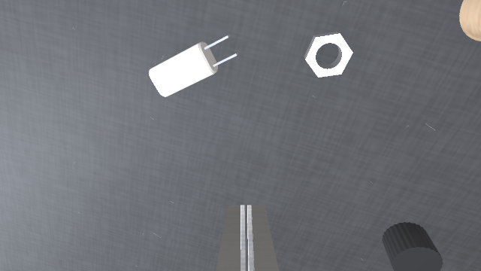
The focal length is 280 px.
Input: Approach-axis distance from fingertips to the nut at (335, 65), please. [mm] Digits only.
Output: 97
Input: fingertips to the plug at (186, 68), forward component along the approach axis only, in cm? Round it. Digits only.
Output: 10
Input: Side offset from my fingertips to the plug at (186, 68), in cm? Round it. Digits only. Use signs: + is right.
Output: -4
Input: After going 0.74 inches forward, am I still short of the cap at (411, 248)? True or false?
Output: True
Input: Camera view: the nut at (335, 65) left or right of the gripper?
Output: right
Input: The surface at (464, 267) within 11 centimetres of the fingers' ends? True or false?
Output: False
